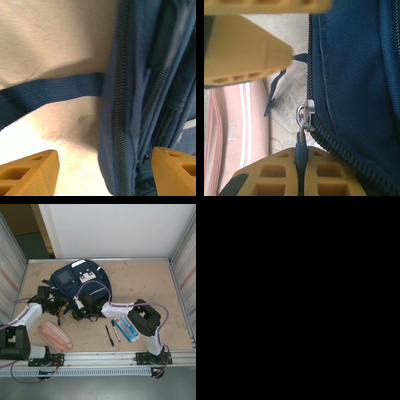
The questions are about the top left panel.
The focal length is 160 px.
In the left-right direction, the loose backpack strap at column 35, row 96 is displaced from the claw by 5.7 cm to the left.
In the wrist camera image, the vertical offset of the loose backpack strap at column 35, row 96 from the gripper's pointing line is 1.7 cm up.
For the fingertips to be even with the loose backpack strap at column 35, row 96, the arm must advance 4.6 cm.
